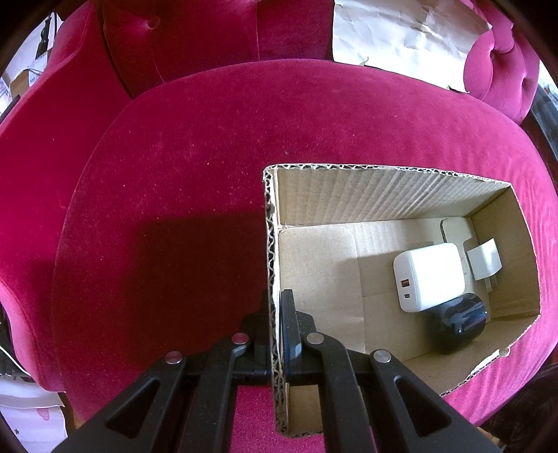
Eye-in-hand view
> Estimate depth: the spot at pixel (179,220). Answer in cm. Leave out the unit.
16.5
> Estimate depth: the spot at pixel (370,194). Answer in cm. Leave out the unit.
11.5
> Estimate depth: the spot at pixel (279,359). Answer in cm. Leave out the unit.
7.4
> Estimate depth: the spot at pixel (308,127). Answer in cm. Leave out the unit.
19.0
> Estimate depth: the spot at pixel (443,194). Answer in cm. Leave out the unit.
11.1
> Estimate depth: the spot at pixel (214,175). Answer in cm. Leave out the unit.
17.7
